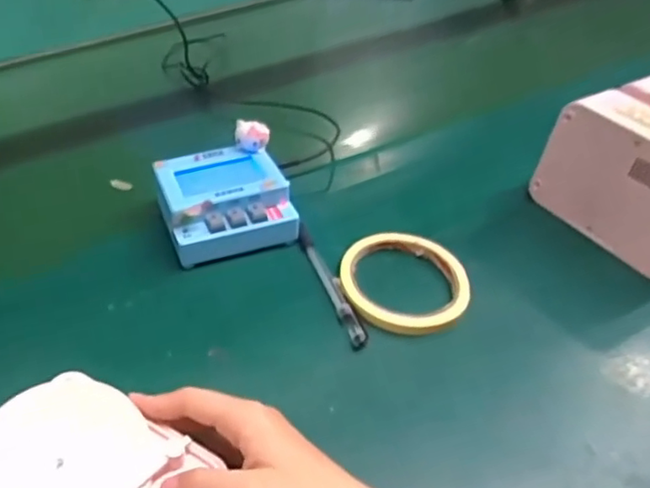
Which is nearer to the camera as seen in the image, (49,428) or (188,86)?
(49,428)

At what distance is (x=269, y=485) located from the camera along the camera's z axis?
0.943 ft

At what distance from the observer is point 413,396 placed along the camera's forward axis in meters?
0.420

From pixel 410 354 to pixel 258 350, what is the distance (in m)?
0.105

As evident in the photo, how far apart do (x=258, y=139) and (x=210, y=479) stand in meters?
0.309

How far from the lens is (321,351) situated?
431mm

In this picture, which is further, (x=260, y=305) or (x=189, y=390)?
(x=260, y=305)

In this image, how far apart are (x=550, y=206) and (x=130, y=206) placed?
366mm

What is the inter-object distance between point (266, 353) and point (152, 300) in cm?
9.9

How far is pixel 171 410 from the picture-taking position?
323 mm

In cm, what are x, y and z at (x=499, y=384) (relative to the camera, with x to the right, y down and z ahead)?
(11.0, 9.3, 43.2)

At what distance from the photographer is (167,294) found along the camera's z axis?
45.2 centimetres

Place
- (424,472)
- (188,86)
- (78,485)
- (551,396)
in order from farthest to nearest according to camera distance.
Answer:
(188,86), (551,396), (424,472), (78,485)

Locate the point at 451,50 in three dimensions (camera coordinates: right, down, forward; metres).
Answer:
(0.193, -0.311, 1.028)

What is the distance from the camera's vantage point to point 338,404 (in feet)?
1.335

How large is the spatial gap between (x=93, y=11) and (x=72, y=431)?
79.5 centimetres

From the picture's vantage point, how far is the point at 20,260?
47.5 cm

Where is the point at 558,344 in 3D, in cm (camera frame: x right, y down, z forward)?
(15.2, 6.8, 45.1)

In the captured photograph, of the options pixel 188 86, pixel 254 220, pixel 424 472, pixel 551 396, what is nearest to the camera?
pixel 424 472

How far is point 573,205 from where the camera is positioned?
0.544 m

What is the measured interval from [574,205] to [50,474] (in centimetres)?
44.9

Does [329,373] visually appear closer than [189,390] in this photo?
No

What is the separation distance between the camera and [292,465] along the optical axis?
11.89 inches
